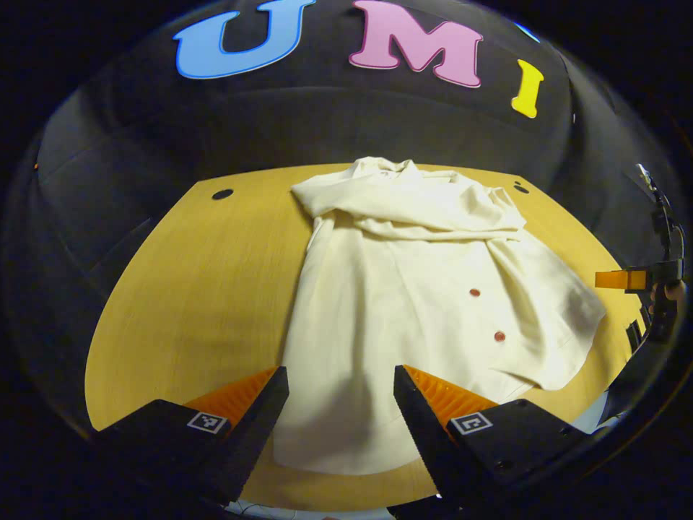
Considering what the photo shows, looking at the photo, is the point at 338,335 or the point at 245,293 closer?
the point at 338,335

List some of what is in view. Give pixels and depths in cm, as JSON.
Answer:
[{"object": "wooden table", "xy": [198, 289], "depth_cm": 27.1}, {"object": "cream button-up garment", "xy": [416, 289], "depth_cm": 25.8}]

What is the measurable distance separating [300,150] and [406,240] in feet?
1.403

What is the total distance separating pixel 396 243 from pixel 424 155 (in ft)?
1.452

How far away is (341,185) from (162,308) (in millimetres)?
351

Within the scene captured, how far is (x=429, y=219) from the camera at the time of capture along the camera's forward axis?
1.037 ft

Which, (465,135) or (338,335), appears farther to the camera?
(465,135)

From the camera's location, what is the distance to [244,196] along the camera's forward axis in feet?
1.536

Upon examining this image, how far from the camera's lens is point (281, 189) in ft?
1.583

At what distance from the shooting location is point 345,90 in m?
0.395

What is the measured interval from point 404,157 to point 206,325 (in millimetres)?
646

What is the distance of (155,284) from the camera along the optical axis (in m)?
0.274

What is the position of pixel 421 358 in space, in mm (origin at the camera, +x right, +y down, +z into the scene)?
(71, 105, 191)

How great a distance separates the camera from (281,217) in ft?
1.296

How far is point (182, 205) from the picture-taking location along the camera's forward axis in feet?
1.539

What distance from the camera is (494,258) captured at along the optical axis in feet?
0.967

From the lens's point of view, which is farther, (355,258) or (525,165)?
(525,165)

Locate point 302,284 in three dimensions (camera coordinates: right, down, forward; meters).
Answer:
(-0.052, 0.033, 0.262)
